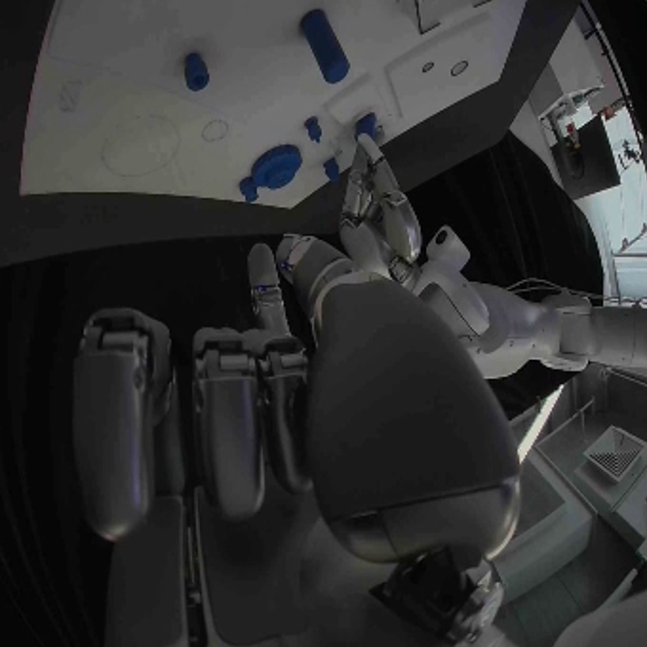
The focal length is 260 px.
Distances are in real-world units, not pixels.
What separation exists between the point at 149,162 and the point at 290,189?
0.753 feet

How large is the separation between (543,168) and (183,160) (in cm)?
186.7

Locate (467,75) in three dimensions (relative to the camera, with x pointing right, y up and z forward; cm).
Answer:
(17.4, 23.7, 21.9)

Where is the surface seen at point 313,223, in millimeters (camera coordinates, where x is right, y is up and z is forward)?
(-27, 207, 641)

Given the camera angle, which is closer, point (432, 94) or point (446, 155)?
point (432, 94)

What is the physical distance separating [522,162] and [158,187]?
1802mm

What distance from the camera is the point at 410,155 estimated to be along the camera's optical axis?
1.463 ft

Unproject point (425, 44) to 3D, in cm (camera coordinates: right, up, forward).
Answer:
(9.3, 20.2, 16.5)

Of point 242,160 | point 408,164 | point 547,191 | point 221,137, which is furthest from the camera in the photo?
point 547,191

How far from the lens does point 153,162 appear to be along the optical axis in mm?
170

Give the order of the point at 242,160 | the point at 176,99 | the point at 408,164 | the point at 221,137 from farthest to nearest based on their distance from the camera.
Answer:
the point at 408,164 > the point at 242,160 > the point at 221,137 > the point at 176,99

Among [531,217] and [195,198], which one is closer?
[195,198]

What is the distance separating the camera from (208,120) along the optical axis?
0.17 m

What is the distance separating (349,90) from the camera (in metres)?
0.20

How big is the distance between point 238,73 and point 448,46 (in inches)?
7.65

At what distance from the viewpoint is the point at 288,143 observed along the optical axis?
0.25 m

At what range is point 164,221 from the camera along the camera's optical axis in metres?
0.27

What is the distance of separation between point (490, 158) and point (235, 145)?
150.6 centimetres

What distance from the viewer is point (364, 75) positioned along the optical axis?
0.19 meters

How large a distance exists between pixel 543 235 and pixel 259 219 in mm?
1624

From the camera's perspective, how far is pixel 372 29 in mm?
140

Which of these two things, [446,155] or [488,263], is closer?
[446,155]

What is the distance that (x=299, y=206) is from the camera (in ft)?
1.55
